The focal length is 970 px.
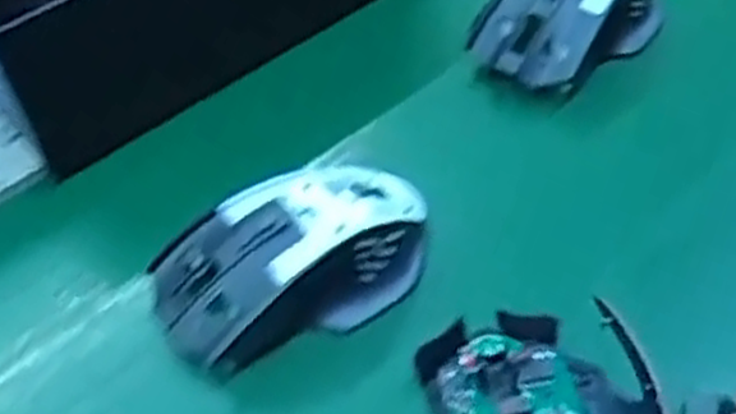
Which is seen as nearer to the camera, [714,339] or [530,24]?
[530,24]

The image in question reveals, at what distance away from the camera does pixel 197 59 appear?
0.488 m

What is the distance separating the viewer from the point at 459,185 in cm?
50.4

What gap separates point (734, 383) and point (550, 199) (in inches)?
6.33

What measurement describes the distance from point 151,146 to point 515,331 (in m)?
0.210

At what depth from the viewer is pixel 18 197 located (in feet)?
1.488

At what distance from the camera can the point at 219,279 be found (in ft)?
1.241

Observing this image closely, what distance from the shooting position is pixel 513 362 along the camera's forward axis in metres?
0.358

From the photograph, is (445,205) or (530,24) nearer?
(530,24)

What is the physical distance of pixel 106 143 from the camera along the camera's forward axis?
0.471m

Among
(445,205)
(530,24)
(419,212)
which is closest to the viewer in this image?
(419,212)

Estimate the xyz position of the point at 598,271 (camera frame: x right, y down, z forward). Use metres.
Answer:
(0.129, 0.036, 0.538)

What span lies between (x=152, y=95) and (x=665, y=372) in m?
0.328

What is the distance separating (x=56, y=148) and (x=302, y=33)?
13.8cm

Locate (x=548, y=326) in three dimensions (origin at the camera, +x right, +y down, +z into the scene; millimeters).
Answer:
(69, 45, 369)

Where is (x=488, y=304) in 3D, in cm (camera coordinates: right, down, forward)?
(6.6, 5.3, 53.2)

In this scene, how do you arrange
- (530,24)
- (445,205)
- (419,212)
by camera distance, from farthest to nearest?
(445,205)
(530,24)
(419,212)

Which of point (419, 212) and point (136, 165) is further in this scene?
point (136, 165)

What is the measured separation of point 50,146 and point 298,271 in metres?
0.152

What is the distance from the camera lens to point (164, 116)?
48.7 centimetres

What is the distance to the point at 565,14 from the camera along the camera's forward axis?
0.456 metres

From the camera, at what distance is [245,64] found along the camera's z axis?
1.648ft

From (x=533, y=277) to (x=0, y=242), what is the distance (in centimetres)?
27.1
